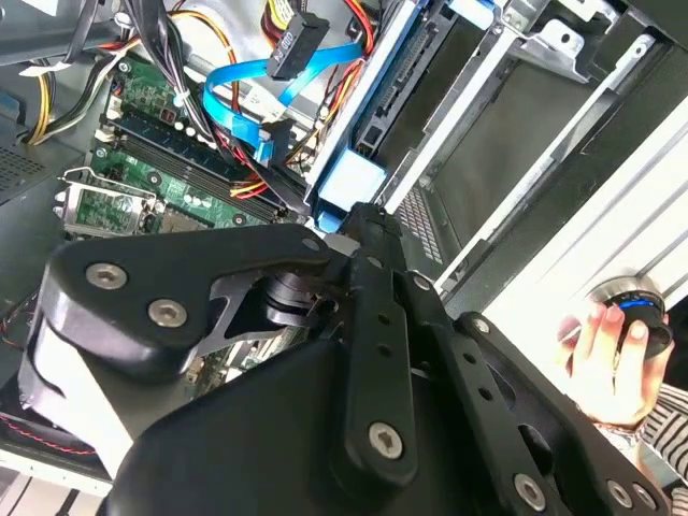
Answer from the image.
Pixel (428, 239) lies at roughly 10.4 in from the camera.
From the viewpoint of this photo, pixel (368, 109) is 7.5 in away.
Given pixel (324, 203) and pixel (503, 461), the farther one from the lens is pixel (324, 203).
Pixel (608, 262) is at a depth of 15.7 in.
